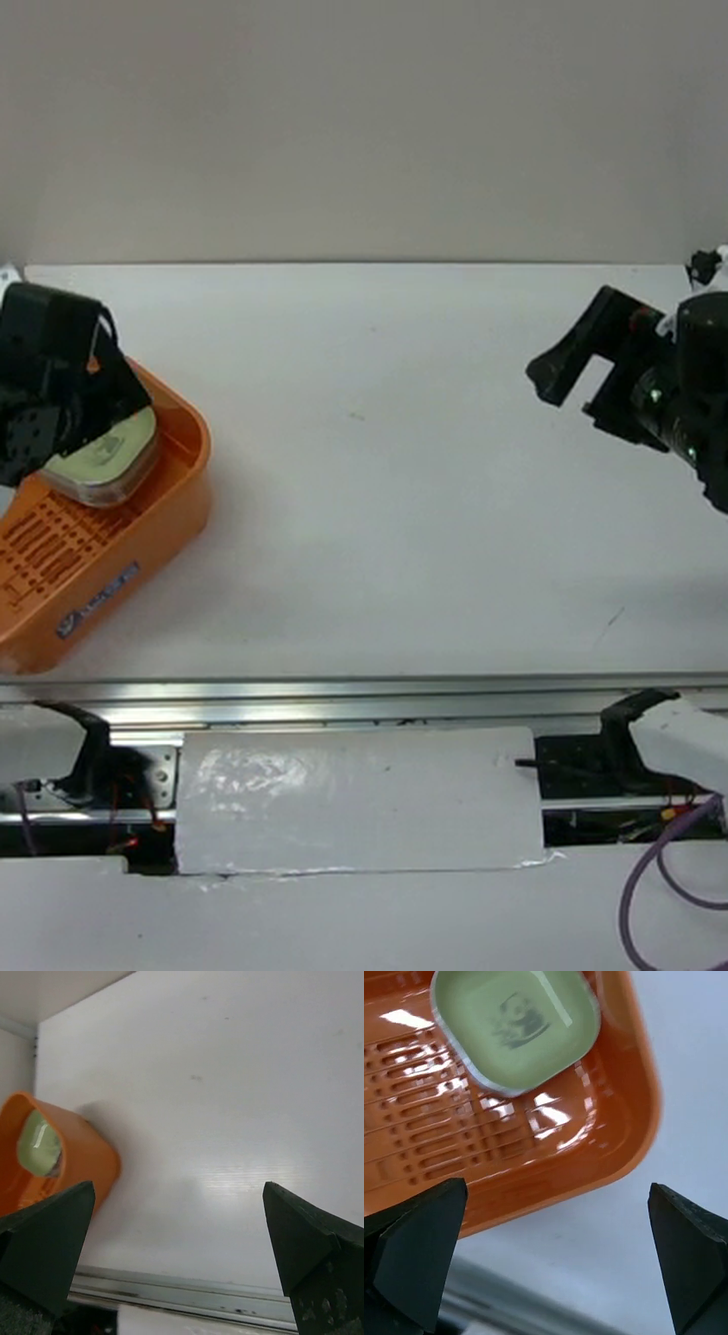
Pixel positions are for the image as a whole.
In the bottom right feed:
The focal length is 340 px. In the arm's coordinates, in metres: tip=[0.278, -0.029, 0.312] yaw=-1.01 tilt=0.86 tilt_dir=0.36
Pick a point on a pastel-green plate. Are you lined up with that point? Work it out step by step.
Pastel-green plate: pixel (515, 1013)
Spot straight below the gripper: (515, 1154)
Error right in the image ≈ -0.003 m
Error up in the image ≈ 0.151 m
Image right, in the arm's axes = (cos(yaw), sin(yaw)) = (cos(-1.01), sin(-1.01)) = (0.532, -0.847)
Image up, in the arm's axes = (-sin(yaw), cos(yaw)) = (0.847, 0.532)
Move = error right · image right + error up · image up = -0.003 · (0.532, -0.847) + 0.151 · (0.847, 0.532) = (0.126, 0.083) m
New position = tip + move = (0.278, -0.029) + (0.126, 0.083) = (0.404, 0.054) m
Length of the move = √(0.126² + 0.083²) = 0.151 m
Lined up (within 0.02 m)? 0.151 ≥ 0.02, so no
